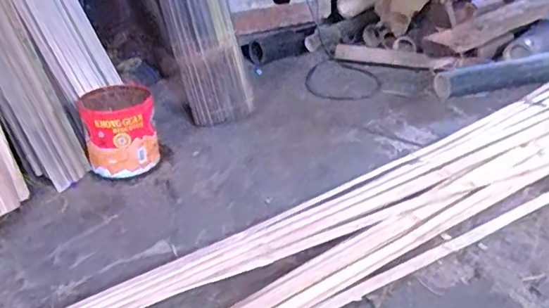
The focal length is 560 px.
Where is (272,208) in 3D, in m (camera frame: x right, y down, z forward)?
(-0.003, 0.106, 1.096)

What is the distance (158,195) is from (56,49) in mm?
499

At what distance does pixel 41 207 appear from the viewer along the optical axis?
1113 mm

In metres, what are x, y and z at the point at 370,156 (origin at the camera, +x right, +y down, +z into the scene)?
(0.208, 0.005, 1.223)

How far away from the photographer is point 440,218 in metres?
1.027

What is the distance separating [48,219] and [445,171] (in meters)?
0.790

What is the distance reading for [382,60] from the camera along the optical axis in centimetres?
176.5

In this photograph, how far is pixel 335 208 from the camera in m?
1.024

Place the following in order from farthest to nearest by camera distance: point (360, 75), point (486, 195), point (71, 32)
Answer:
1. point (360, 75)
2. point (71, 32)
3. point (486, 195)

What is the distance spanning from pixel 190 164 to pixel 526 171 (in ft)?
2.324

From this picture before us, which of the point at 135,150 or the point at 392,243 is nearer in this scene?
the point at 392,243

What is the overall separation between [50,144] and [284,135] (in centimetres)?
53.1

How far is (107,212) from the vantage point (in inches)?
43.83

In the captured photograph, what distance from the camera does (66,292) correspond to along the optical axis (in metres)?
0.916

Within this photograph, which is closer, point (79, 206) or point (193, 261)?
point (193, 261)

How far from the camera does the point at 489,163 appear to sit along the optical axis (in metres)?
1.178

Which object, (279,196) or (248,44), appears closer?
(279,196)

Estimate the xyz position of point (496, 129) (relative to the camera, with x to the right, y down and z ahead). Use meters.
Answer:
(0.512, -0.058, 1.302)

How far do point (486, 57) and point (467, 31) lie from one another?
122 millimetres

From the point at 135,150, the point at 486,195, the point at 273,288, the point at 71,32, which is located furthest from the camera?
the point at 71,32

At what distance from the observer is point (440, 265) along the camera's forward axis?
0.931 metres

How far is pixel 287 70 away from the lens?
5.554 ft

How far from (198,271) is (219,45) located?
62.4cm
